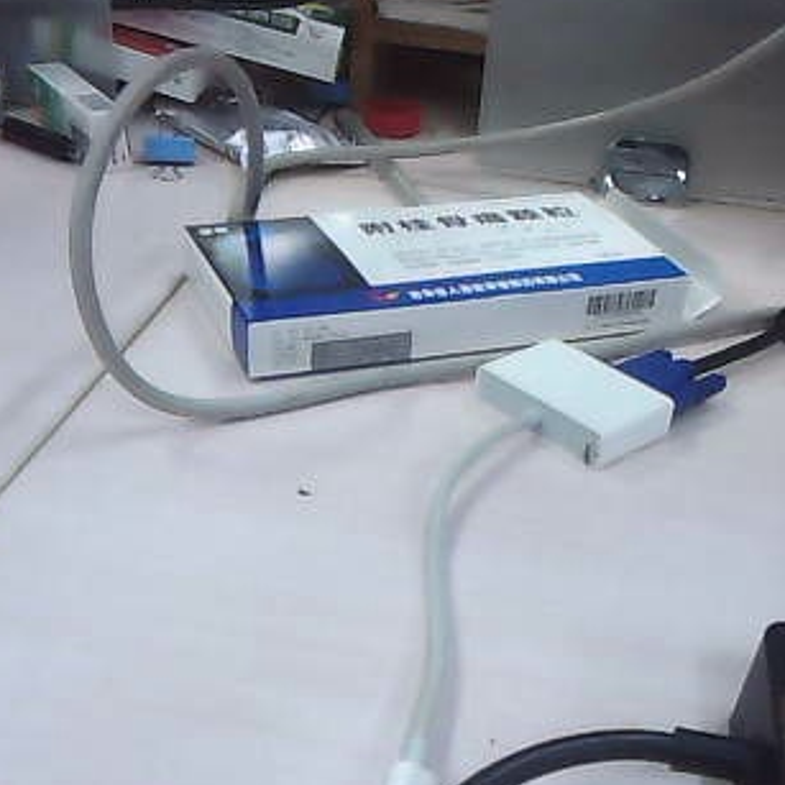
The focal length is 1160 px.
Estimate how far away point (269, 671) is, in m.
0.305
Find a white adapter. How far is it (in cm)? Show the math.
Pixel: (597, 412)
Endpoints: (497, 360), (651, 442)
Span in pixels = √((651 - 497)² + (442 - 360)²) = 174 px
Actual span ≈ 6.2 cm
Depth = focal length · actual span / span in pixels = 1160 · 6.2 / 174 = 41.3 cm
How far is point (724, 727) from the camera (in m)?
0.300
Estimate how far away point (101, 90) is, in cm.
61.8
